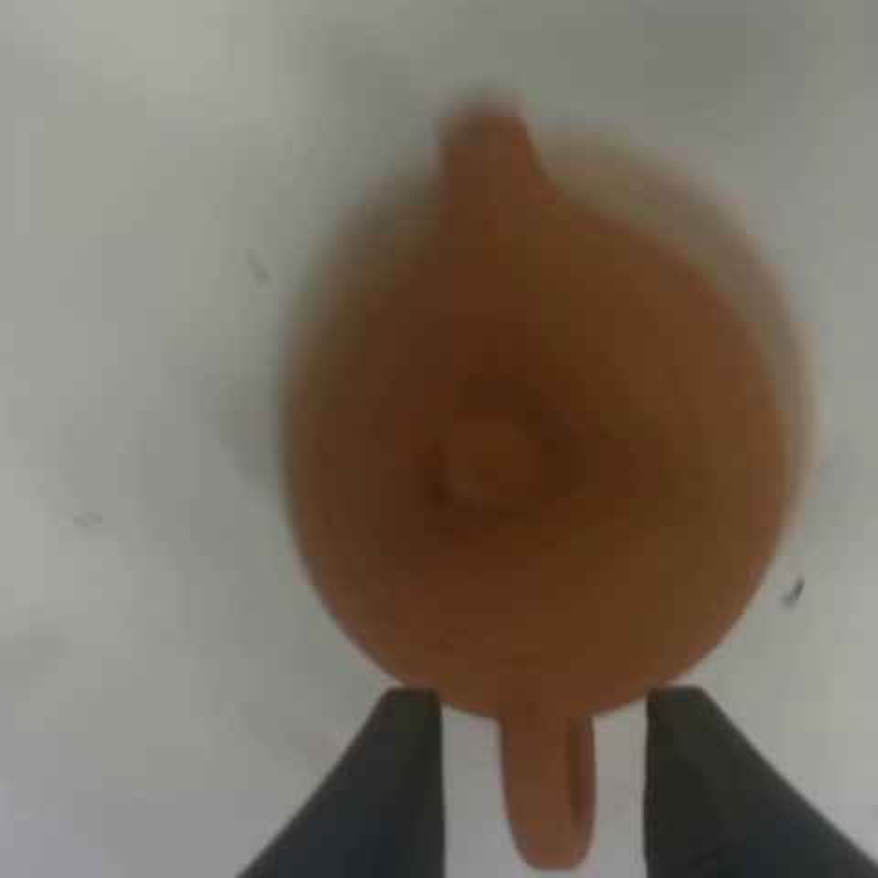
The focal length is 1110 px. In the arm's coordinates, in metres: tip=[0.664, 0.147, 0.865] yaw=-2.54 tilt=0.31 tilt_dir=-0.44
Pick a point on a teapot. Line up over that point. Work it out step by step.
Teapot: pixel (531, 483)
Going straight down, the gripper lands at: (623, 512)
Offset right in the picture ≈ -0.020 m
Offset up in the picture ≈ 0.006 m
Picture right, in the arm's axes = (cos(yaw), sin(yaw)) = (cos(-2.54), sin(-2.54)) = (-0.824, -0.566)
Picture up, in the arm's axes = (-sin(yaw), cos(yaw)) = (0.566, -0.824)
Move = offset right · picture right + offset up · picture up = -0.020 · (-0.824, -0.566) + 0.006 · (0.566, -0.824) = (0.020, 0.006) m
New position = tip + move = (0.664, 0.147) + (0.020, 0.006) = (0.684, 0.153) m
Distance to move = √(0.020² + 0.006²) = 0.021 m
Already lined up (within 0.02 m)? 0.021 ≥ 0.02, so no
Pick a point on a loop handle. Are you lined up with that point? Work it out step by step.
Loop handle: pixel (546, 813)
Going straight down, the gripper lands at: (623, 512)
Offset right in the picture ≈ -0.018 m
Offset up in the picture ≈ -0.075 m
Picture right, in the arm's axes = (cos(yaw), sin(yaw)) = (cos(-2.54), sin(-2.54)) = (-0.824, -0.566)
Picture up, in the arm's axes = (-sin(yaw), cos(yaw)) = (0.566, -0.824)
Move = offset right · picture right + offset up · picture up = -0.018 · (-0.824, -0.566) + (-0.075) · (0.566, -0.824) = (-0.028, 0.072) m
New position = tip + move = (0.664, 0.147) + (-0.028, 0.072) = (0.636, 0.219) m
Distance to move = √((-0.028)² + 0.072²) = 0.077 m
Lined up (within 0.02 m)? 0.077 ≥ 0.02, so no
